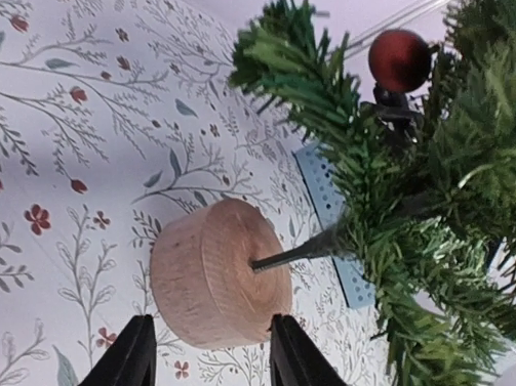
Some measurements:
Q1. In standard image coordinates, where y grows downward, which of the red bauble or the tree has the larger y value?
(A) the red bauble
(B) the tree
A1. (B)

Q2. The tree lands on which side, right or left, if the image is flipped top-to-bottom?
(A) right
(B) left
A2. (A)

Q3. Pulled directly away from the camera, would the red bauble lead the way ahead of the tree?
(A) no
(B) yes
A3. (B)

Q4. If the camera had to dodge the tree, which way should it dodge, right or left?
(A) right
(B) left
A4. (B)

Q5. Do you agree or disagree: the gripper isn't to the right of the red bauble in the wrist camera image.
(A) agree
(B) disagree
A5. (A)

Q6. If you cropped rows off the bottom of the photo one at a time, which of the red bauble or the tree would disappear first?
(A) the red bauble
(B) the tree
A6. (B)

